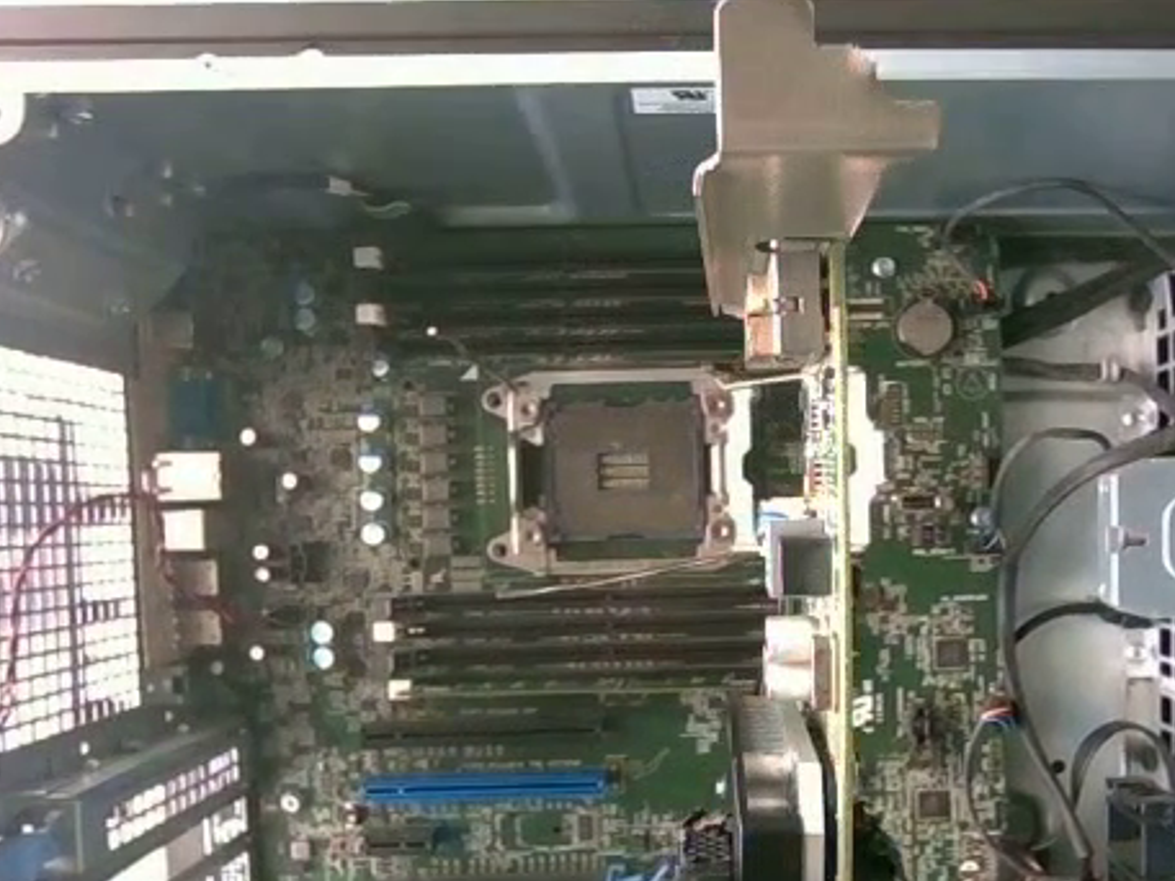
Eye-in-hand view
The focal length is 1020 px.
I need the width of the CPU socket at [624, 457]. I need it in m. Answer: 0.085 meters.
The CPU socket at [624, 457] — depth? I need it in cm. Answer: 37.8 centimeters.
